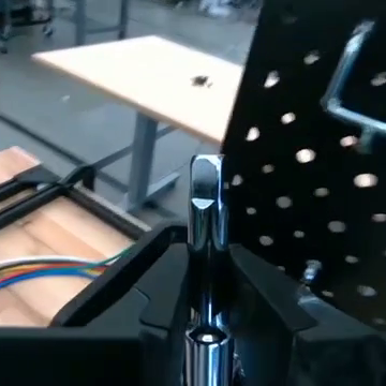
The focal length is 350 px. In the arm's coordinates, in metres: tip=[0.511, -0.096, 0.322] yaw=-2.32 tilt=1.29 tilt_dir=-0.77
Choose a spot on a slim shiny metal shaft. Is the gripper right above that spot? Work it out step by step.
Slim shiny metal shaft: pixel (204, 204)
Going straight down, the gripper lands at: (207, 252)
Offset right in the image ≈ -0.004 m
Offset up in the image ≈ -0.003 m
Image right, in the arm's axes = (cos(yaw), sin(yaw)) = (cos(-2.32), sin(-2.32)) = (-0.681, -0.732)
Image up, in the arm's axes = (-sin(yaw), cos(yaw)) = (0.732, -0.681)
Move = offset right × image right + offset up × image up = -0.004 × (-0.681, -0.732) + (-0.003) × (0.732, -0.681) = (0.001, 0.005) m
New position = tip + move = (0.511, -0.096) + (0.001, 0.005) = (0.512, -0.091) m
Length of the move = √(0.001² + 0.005²) = 0.005 m
Lined up (within 0.02 m)? 0.005 < 0.02, so yes
